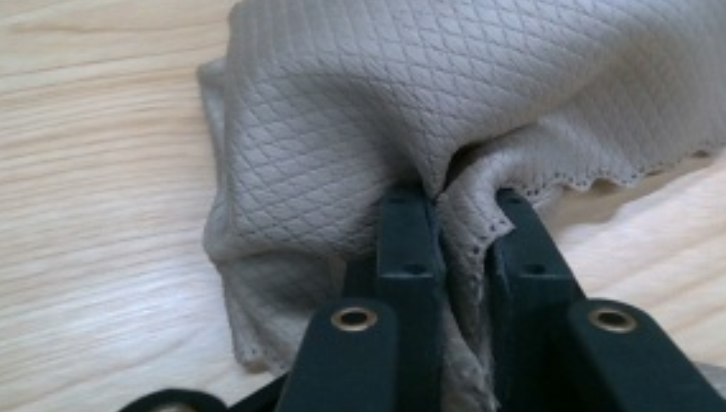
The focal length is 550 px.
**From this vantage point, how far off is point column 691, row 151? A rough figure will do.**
0.12 m

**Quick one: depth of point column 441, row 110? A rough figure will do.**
0.09 m

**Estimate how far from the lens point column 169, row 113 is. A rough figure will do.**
0.14 m

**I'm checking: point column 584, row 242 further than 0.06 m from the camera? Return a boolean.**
True

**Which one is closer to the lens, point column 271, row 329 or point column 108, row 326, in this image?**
Point column 271, row 329

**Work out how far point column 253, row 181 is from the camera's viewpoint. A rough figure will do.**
0.09 m

